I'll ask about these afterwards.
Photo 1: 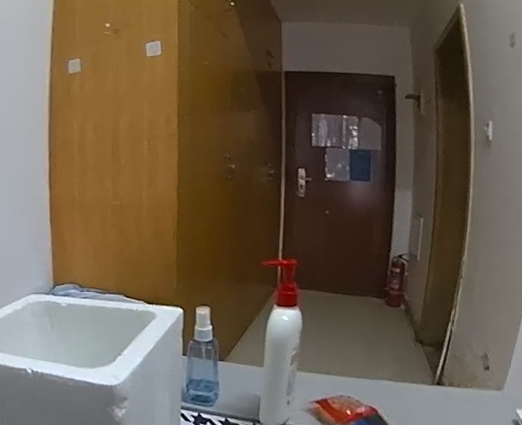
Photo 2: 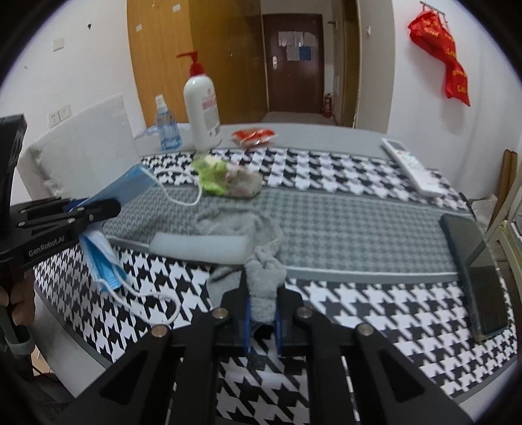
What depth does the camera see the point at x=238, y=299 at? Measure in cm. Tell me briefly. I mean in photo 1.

The point at x=238, y=299 is at a depth of 260 cm.

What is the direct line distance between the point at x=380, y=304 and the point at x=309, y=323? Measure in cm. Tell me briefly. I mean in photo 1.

A string stretched from the point at x=380, y=304 to the point at x=309, y=323 would measure 97 cm.

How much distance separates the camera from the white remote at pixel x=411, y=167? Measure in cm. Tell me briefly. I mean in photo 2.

The z-distance from the camera to the white remote at pixel x=411, y=167 is 24 cm.

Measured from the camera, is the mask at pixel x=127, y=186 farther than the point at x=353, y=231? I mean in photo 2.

No

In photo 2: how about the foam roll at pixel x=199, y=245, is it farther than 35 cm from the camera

No

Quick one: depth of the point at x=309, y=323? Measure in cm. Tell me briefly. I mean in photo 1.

Measured from the camera, the point at x=309, y=323 is 309 cm away.

